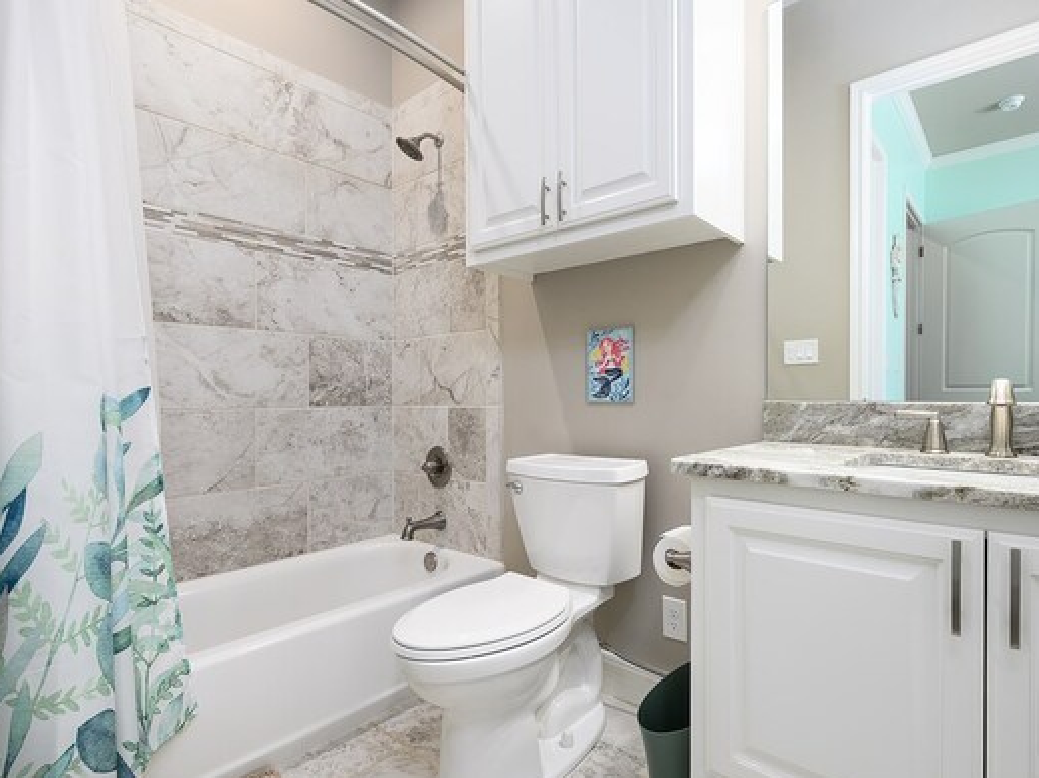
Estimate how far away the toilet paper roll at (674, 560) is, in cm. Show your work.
Endpoints: (677, 526), (677, 588)
True span ≈ 15.6 cm
Span in pixels = 588 − 526 = 62 px
Focal length ≈ 580 px
Depth = focal length × true span ÷ span in pixels = 580 × 15.6 ÷ 62 = 145.9 cm
